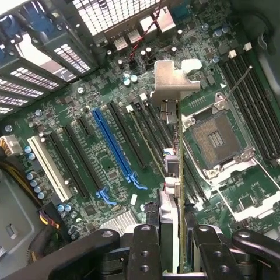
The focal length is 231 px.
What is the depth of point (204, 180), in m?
0.292
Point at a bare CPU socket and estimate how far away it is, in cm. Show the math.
Position in the image: (218, 140)
Endpoints: (207, 119), (225, 160)
Apparent size = sqrt((225 - 207)^2 + (160 - 119)^2) = 45 px
Real size ≈ 5.7 cm
Distance = focal length * real size / apparent size = 231 * 5.7 / 45 = 29.3 cm
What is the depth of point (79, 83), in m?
0.279
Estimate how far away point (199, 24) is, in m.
0.279
